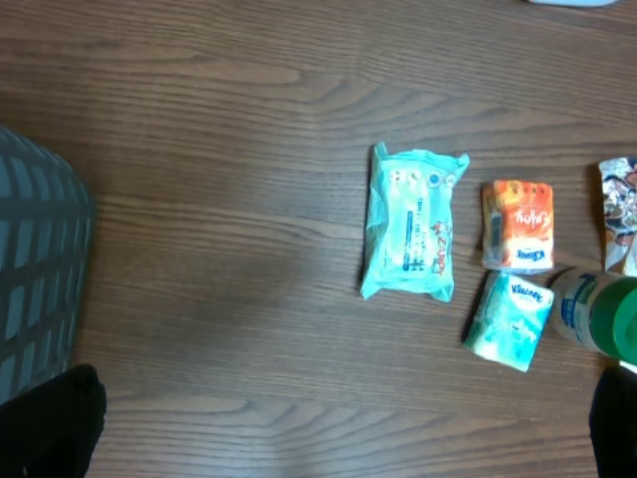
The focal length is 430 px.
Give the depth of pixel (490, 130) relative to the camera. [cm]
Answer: 38.0cm
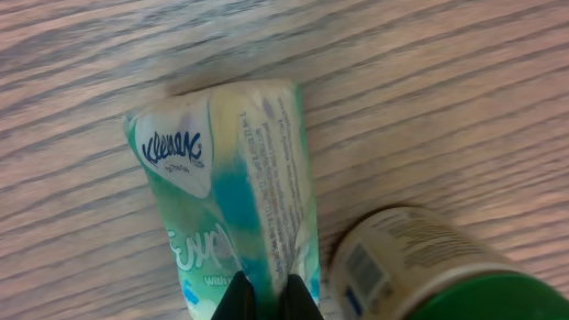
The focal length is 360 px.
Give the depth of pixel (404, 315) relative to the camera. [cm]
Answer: 11.4cm
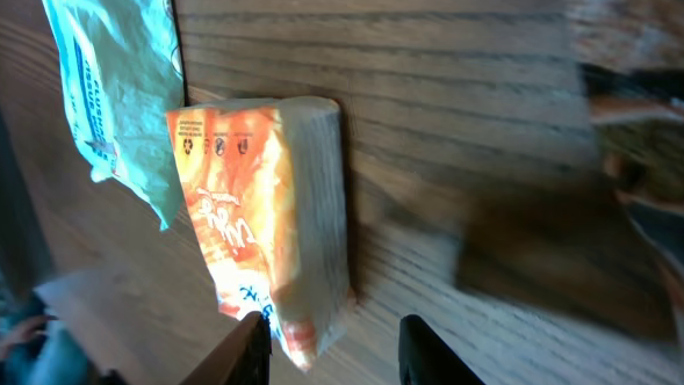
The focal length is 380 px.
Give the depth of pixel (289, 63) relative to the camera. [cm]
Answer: 11.2cm
